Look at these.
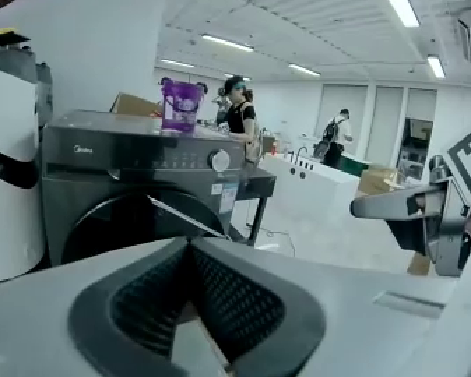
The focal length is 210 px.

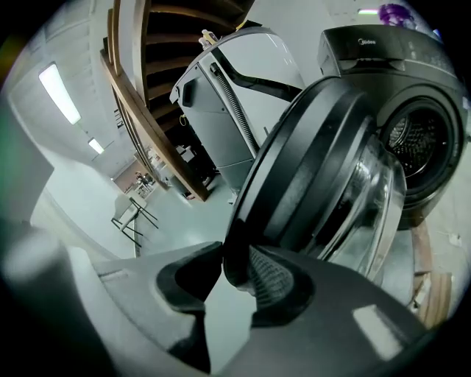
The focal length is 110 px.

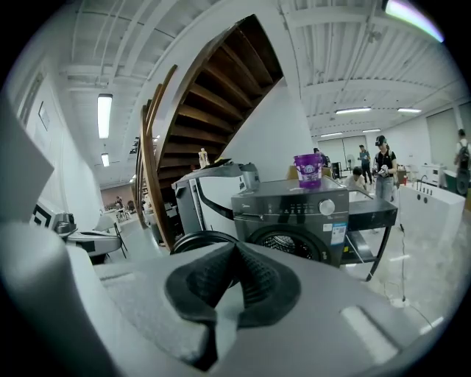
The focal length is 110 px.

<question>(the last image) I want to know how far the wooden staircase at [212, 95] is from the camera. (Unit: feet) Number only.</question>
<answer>3.8</answer>
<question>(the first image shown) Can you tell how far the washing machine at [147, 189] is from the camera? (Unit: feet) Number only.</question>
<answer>1.8</answer>
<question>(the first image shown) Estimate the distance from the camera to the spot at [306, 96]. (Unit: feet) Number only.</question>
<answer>19.4</answer>
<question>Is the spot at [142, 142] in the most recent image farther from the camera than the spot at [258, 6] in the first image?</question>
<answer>No</answer>
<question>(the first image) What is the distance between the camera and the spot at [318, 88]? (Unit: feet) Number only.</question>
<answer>19.0</answer>
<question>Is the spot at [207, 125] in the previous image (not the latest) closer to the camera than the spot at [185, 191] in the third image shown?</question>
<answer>Yes</answer>
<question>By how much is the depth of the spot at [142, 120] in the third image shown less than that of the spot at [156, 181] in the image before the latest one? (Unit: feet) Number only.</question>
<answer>4.6</answer>
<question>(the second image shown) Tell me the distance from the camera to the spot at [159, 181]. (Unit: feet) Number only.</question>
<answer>8.4</answer>
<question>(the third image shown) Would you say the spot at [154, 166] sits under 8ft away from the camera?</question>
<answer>Yes</answer>
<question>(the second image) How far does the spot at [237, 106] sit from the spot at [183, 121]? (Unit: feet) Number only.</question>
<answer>4.1</answer>
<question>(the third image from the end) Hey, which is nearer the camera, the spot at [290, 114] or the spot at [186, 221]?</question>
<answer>spot at [186, 221]</answer>
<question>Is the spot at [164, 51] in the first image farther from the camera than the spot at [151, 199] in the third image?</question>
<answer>Yes</answer>
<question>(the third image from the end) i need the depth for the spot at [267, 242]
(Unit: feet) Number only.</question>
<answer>7.5</answer>
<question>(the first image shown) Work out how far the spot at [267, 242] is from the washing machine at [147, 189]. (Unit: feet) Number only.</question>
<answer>6.3</answer>
